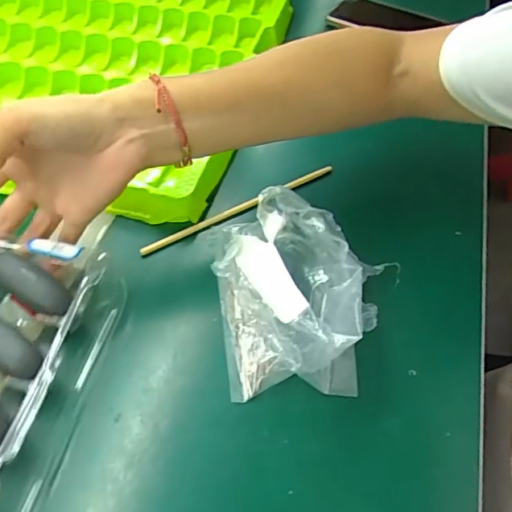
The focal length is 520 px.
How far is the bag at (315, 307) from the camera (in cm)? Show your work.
Opposite edges: (267, 187), (267, 389)
Real span ≈ 13.7 cm
Span in pixels = 389 − 187 = 202 px
Distance = focal length × real span ÷ span in pixels = 520 × 13.7 ÷ 202 = 35.3 cm
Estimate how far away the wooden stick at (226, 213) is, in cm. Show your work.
Opposite edges: (140, 253), (332, 167)
Real span ≈ 17.9 cm
Span in pixels = √((332 − 140)² + (253 − 167)²) = 210 px
Distance = focal length × real span ÷ span in pixels = 520 × 17.9 ÷ 210 = 44.3 cm
